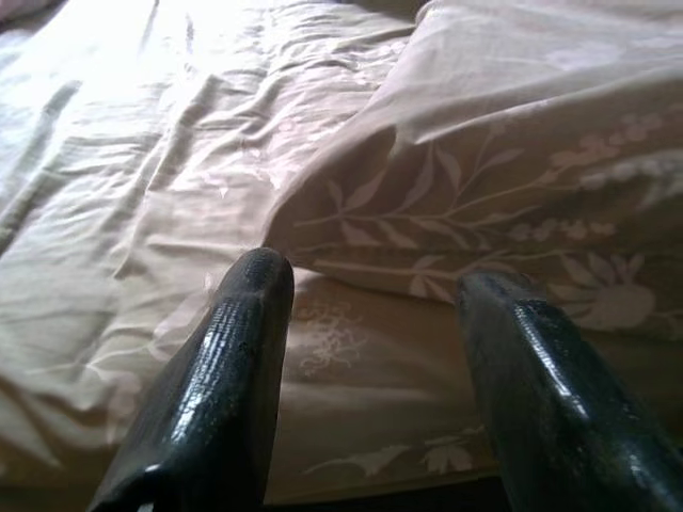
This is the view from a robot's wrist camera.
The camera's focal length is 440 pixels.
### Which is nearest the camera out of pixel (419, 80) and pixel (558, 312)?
pixel (558, 312)

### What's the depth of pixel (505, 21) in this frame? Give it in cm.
42.3

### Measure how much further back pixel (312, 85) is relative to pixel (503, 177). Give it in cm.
32.0

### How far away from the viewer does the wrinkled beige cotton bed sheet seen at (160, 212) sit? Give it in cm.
44.5

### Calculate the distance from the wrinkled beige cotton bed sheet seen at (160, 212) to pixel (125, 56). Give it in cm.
42.9

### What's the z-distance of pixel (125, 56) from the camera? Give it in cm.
70.8

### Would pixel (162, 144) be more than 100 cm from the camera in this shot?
No

